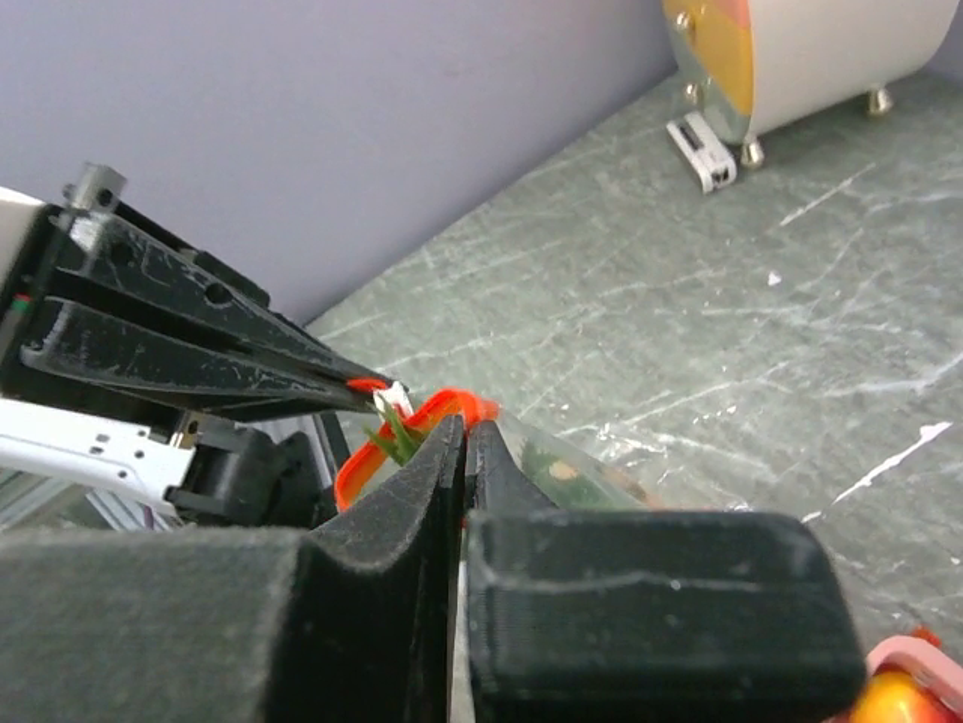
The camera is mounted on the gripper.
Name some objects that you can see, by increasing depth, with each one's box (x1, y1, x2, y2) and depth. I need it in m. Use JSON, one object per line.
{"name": "white toaster", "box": [662, 0, 960, 169], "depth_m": 0.480}
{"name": "white power strip", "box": [667, 111, 737, 194], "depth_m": 0.595}

